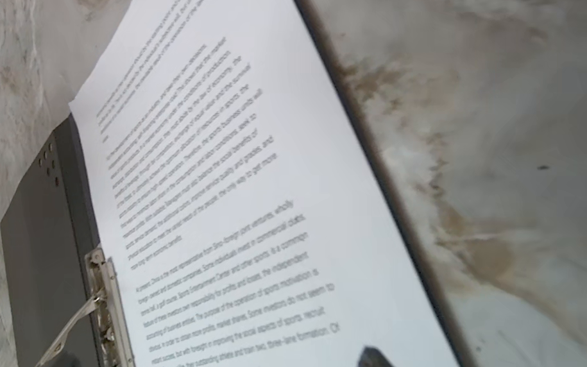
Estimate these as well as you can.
What depth would a depth sensor at the camera report for the spot at pixel [378, 145]? Answer: 154mm
How much distance lies between the spot at pixel [169, 251] and the spot at pixel [174, 111], point to point? Answer: 74mm
Which is closer to the camera if you compare the spot at pixel [174, 111] and the spot at pixel [255, 145]? Answer: The spot at pixel [255, 145]
Figure out whether the spot at pixel [245, 244] or the spot at pixel [169, 251] is nearer the camera. Answer: The spot at pixel [245, 244]
From where this photo was taken, how far away is the spot at pixel [55, 0]? Answer: 333mm
